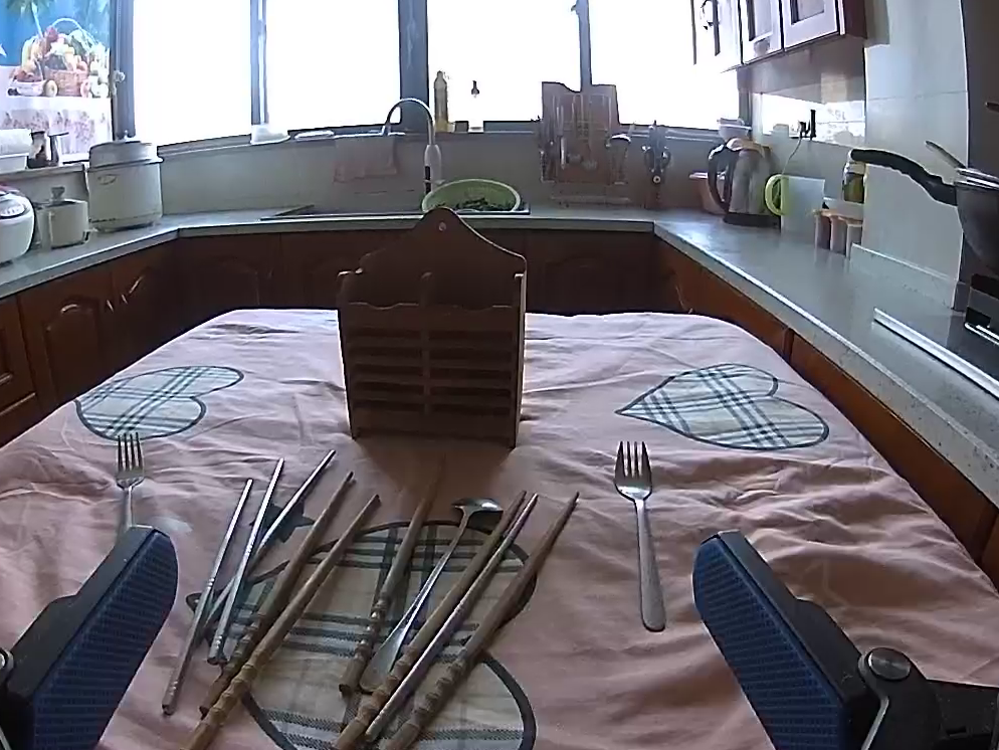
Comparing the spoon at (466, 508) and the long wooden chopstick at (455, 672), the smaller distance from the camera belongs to the long wooden chopstick.
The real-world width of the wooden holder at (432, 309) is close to 14.7 centimeters.
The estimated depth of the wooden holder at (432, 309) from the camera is 47.7 centimeters.
